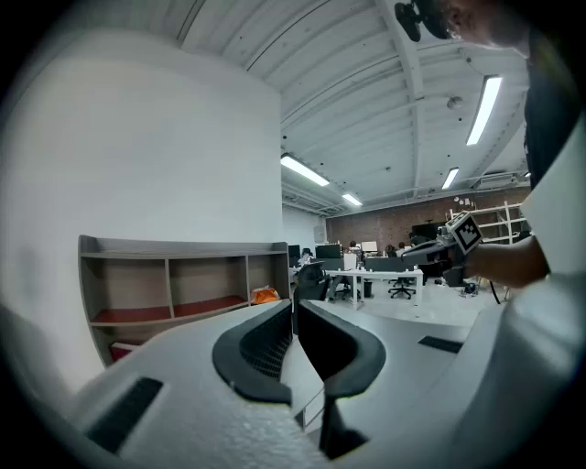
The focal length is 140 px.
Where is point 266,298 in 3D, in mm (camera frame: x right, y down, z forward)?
(-135, 357, 695)

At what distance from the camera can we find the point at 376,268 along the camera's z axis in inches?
86.90

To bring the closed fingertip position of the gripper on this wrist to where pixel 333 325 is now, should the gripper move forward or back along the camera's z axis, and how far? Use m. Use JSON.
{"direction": "back", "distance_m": 0.043}

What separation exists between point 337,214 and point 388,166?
2.873 m

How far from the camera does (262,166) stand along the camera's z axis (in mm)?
865

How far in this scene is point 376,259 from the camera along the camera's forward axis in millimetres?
2216

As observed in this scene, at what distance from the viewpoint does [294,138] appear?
1.941 metres

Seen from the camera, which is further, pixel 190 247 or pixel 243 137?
pixel 243 137

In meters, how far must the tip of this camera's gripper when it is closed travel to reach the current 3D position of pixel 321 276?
1.160

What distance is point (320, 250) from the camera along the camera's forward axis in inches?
121.36

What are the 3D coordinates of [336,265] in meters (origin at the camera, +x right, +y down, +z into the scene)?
(0.908, 0.687, 2.721)

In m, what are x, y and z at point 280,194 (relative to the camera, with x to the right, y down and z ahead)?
(-0.082, -0.266, 0.971)

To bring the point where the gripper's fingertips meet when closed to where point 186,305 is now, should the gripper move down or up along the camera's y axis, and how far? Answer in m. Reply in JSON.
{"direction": "down", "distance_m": 0.256}

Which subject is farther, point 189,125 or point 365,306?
point 365,306

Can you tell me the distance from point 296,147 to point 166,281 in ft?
8.045

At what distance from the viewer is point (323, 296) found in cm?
133.6

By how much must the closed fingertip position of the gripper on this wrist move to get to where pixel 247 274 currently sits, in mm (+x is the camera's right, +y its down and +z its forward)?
(-203, 134, 468)

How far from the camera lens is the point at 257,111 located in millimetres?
873

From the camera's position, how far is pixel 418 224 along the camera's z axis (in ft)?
12.565

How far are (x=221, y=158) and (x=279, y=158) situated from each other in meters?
0.488

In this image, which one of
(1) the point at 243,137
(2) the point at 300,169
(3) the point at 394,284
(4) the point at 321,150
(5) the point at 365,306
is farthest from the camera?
(3) the point at 394,284

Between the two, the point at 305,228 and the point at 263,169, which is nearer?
the point at 263,169

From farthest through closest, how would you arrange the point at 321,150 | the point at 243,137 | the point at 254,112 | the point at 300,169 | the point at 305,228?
the point at 305,228
the point at 321,150
the point at 300,169
the point at 254,112
the point at 243,137

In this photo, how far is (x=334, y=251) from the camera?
9.311ft

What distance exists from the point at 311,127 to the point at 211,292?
2.240m

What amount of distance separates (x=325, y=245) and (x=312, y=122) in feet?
7.690

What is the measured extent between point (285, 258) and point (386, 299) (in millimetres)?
3195
